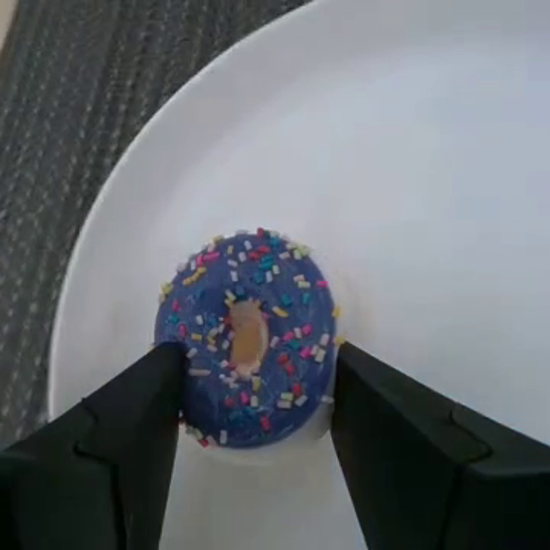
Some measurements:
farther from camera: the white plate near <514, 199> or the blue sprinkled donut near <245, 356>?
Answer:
white plate
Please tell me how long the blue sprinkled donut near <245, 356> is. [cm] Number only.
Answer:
4.4
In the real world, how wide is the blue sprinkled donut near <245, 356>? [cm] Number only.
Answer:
3.1
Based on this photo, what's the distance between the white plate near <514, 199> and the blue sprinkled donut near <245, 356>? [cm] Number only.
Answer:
8.0
